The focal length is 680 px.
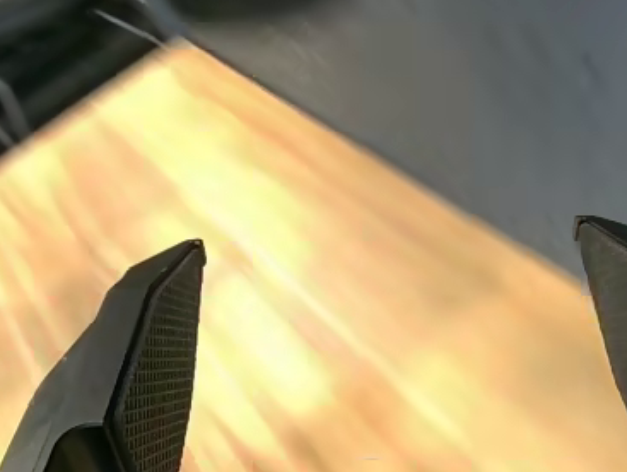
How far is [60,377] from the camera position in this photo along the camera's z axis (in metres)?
0.090

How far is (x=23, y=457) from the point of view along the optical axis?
0.079 m

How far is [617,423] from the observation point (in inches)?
12.52

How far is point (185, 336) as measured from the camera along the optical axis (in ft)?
0.384

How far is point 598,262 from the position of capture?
0.120m

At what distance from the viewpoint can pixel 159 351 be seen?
4.03 inches
